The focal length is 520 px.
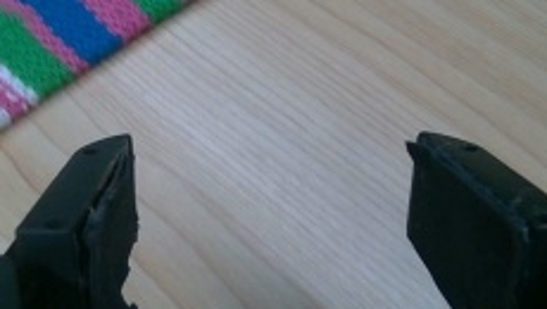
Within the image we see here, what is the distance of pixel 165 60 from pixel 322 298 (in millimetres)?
94

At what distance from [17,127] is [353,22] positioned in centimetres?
12.2

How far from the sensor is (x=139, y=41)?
0.181 m

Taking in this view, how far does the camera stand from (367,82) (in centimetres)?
17.8

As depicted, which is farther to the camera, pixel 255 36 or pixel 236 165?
pixel 255 36

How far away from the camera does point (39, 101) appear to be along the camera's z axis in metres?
0.166

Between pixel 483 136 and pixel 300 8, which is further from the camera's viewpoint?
pixel 300 8

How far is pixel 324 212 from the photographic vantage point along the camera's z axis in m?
0.155

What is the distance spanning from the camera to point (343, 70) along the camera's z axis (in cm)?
18.0

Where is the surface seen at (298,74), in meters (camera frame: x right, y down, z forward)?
(0.008, -0.027, 0.178)

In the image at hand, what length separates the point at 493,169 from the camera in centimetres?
8.5

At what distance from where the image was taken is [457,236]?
0.087 m

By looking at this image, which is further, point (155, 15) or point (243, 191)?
point (155, 15)

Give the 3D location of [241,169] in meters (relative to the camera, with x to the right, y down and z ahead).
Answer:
(-0.010, 0.005, 0.160)

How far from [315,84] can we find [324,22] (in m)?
0.028

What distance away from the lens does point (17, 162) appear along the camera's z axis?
156mm

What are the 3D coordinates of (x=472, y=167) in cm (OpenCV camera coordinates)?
(3.2, 0.2, 8.6)

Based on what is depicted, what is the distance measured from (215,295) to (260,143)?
0.049 meters

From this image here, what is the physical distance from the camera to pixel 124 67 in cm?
17.5

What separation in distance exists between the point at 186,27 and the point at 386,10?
74 mm

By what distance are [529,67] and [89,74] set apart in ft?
0.502
